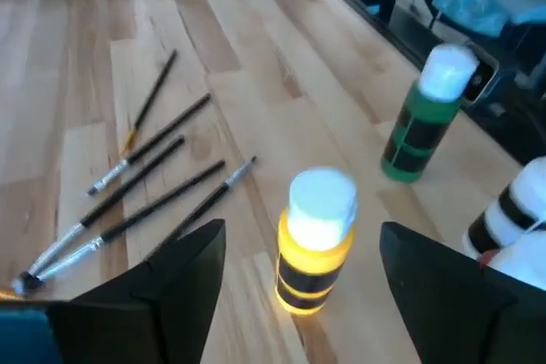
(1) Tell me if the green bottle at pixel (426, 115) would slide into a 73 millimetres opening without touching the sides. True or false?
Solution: true
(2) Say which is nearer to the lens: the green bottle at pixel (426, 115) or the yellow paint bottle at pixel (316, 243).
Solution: the yellow paint bottle
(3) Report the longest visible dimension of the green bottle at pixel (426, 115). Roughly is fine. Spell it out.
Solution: one hundred one millimetres
